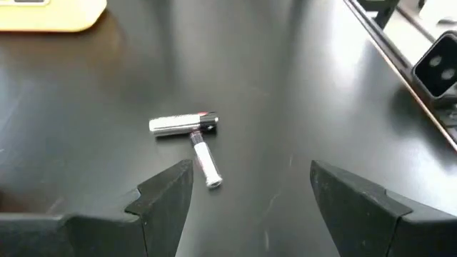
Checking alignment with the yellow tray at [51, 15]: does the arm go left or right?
left
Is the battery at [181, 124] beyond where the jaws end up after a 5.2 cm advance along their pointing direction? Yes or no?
yes
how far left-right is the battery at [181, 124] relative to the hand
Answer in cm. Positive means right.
-4.9
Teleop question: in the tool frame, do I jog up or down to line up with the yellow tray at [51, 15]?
up
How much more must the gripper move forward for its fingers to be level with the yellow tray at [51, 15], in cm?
19.9
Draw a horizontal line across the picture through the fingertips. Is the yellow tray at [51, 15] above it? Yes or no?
yes
